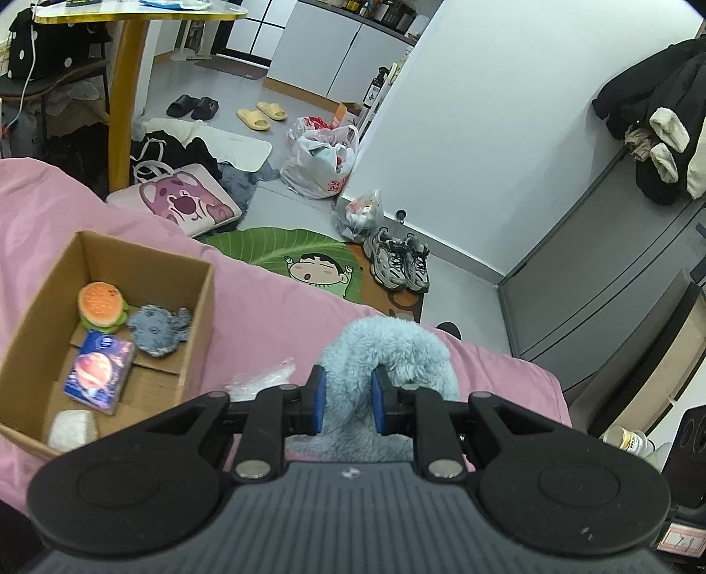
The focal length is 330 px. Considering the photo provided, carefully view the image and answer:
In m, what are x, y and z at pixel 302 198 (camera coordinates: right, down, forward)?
(-0.193, -0.401, 1.325)

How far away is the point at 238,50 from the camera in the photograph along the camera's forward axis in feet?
7.08

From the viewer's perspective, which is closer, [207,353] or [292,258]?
[207,353]

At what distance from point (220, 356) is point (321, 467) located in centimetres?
29.1

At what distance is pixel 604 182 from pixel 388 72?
3.469ft

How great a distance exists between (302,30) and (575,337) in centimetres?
237.0

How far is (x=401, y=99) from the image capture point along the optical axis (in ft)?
3.42

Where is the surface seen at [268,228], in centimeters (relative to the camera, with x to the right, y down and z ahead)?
(-28.6, -23.5, 112.7)

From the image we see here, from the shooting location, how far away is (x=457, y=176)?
1226mm

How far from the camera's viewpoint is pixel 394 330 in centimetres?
15.5

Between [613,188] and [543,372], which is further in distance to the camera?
[613,188]

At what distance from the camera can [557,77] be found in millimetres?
818

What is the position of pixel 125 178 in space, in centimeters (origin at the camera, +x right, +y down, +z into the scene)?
(-70.3, -36.6, 80.8)

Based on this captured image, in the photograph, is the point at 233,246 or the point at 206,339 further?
the point at 233,246

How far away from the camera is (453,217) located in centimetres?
136.0

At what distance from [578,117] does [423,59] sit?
0.64 meters

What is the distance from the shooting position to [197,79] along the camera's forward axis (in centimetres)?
173.8

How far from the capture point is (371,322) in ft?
0.52

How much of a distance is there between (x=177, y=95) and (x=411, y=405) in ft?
7.03

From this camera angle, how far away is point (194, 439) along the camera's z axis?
0.07 meters

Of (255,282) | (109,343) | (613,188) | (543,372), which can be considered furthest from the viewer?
(613,188)

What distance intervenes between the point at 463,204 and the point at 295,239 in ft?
2.35

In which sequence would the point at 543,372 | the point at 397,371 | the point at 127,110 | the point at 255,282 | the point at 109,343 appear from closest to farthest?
the point at 397,371, the point at 109,343, the point at 255,282, the point at 543,372, the point at 127,110
